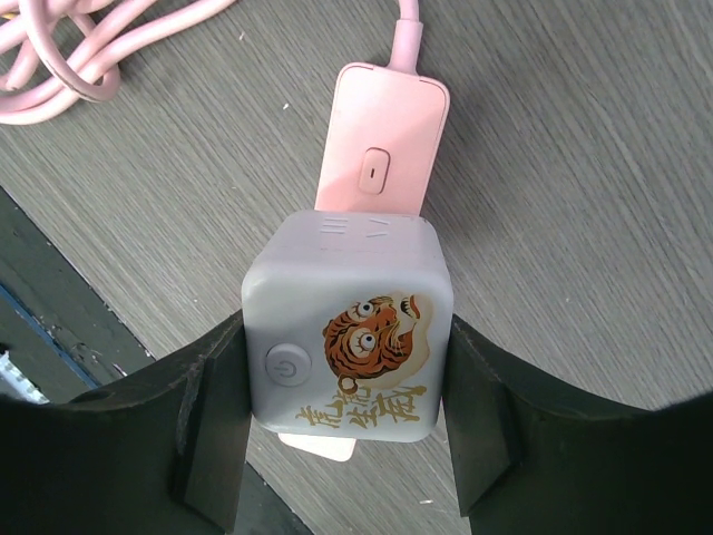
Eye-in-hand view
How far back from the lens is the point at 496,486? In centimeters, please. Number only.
8.6
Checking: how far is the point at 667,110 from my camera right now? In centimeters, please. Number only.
16.8
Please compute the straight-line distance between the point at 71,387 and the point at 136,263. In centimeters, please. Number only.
12.6
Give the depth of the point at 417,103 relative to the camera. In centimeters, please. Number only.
16.0
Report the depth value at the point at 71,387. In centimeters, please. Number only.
30.5
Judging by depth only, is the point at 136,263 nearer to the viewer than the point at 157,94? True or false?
False.
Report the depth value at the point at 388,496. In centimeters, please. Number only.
28.5
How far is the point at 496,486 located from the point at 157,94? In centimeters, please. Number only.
21.6
